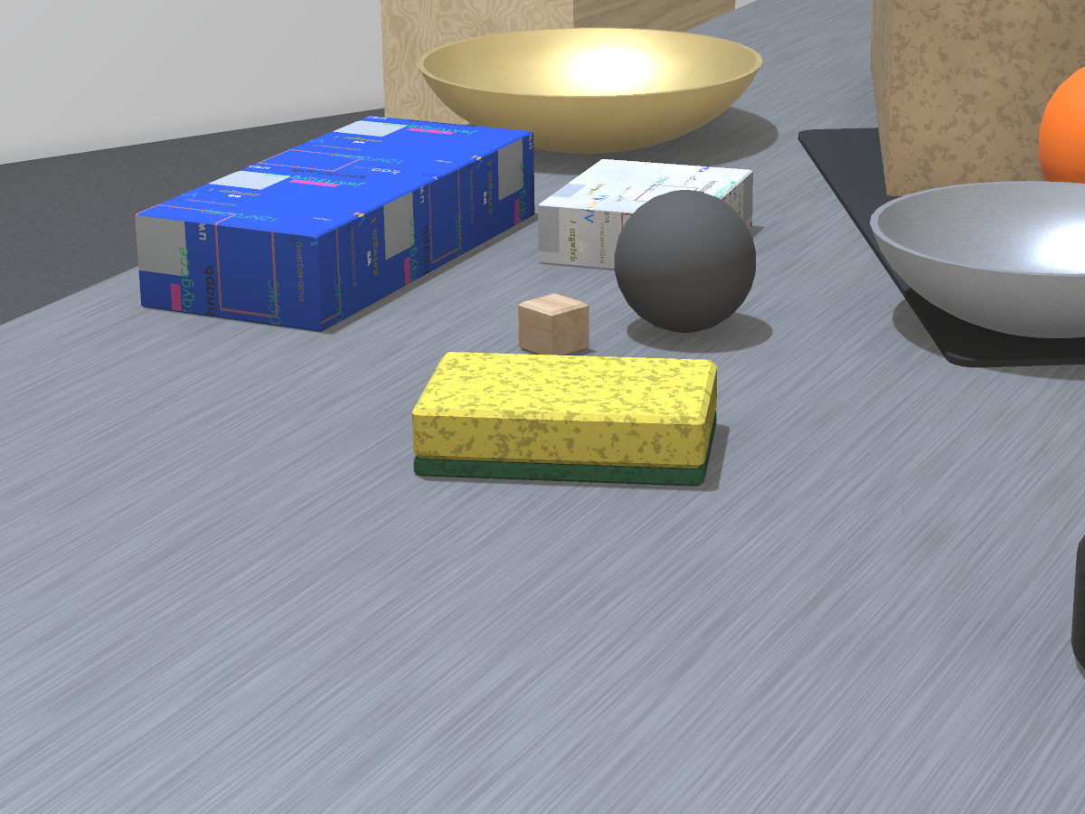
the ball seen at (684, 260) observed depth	95.9 cm
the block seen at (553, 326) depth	95.7 cm
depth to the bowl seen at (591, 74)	138.0 cm
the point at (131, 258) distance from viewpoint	382.5 cm
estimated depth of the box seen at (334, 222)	100.4 cm
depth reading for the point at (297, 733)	66.5 cm
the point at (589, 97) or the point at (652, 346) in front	the point at (652, 346)
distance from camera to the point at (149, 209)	102.7 cm
